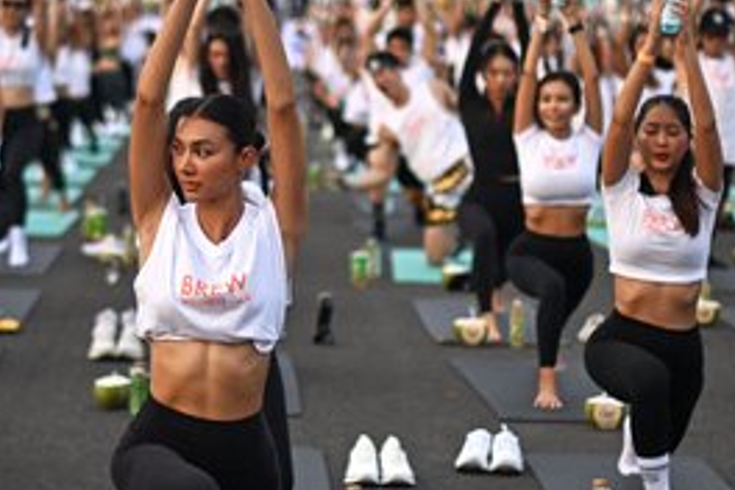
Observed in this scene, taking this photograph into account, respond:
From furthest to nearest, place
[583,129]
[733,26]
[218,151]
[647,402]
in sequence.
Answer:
[733,26]
[583,129]
[647,402]
[218,151]

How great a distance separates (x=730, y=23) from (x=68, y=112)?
21.9 ft

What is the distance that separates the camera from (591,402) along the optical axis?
8.13m

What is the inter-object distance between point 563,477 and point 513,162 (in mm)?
2817

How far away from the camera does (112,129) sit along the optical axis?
23.1 m

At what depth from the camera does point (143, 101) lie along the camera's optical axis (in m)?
4.46

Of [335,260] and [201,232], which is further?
[335,260]

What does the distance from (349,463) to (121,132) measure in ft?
52.4

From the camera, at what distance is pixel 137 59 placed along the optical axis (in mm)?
24130

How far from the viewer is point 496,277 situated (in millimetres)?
10004

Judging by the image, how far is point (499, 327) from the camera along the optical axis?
33.9 feet

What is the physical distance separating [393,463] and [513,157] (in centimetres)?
293

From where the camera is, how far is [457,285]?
11.8 meters

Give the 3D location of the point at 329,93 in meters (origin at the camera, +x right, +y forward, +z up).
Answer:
(-0.40, 18.88, 1.61)

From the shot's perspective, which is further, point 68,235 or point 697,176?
point 68,235

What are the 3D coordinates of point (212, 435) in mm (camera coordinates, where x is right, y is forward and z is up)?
(-401, 4579, -495)

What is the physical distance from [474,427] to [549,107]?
157 centimetres

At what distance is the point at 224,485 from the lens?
464 centimetres

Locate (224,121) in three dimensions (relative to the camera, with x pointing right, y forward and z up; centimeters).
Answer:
(-37, 454, 32)

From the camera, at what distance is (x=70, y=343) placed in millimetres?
9773

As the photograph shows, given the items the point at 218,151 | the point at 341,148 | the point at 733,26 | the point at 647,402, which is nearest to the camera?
the point at 218,151

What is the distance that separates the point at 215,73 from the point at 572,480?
3176mm

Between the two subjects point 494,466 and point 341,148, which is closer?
point 494,466
